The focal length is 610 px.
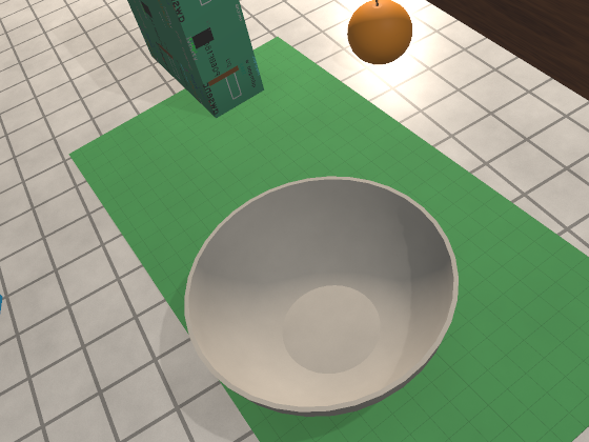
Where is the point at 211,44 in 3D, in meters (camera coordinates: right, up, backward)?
(-0.080, 0.170, -0.584)

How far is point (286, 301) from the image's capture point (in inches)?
18.74

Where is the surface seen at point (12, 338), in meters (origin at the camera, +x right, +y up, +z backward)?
(-0.237, -0.098, -0.512)

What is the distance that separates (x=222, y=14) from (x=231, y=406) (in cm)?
35.5

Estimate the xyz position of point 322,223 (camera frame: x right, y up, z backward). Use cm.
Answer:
(2.2, -0.2, -48.0)

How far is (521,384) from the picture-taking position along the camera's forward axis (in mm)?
408

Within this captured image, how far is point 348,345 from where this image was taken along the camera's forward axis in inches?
17.48

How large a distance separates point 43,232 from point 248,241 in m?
0.236

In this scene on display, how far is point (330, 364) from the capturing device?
0.437m

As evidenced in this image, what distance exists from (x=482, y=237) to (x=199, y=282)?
8.91 inches

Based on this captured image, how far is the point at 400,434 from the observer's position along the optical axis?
0.402 meters

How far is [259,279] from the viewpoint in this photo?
0.475 m

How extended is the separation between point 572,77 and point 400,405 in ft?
1.790

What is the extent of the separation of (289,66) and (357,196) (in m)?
0.268

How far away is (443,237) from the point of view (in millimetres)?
406

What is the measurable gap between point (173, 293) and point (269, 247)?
0.095 m

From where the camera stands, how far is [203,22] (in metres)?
0.565

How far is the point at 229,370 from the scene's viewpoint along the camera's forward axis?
40.5 centimetres
